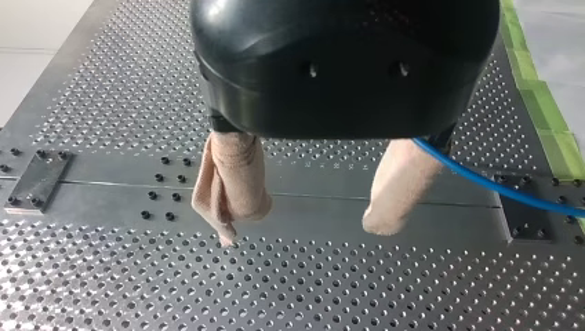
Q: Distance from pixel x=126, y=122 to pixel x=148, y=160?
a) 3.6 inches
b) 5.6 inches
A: a)
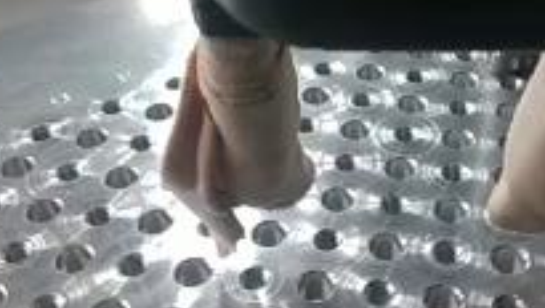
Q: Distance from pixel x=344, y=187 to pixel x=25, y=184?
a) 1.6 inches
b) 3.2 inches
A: b)
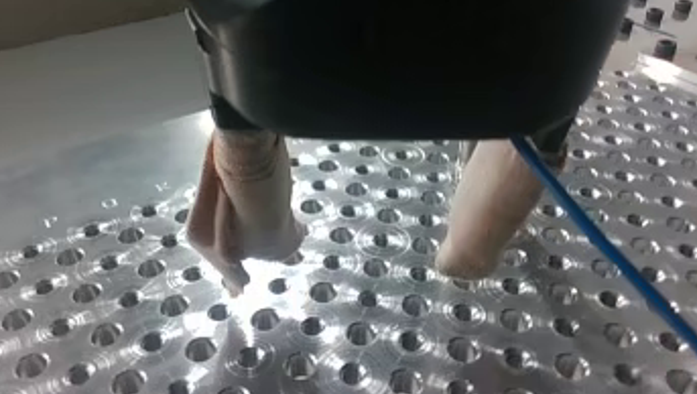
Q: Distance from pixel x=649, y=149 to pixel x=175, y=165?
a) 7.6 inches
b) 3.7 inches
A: a)
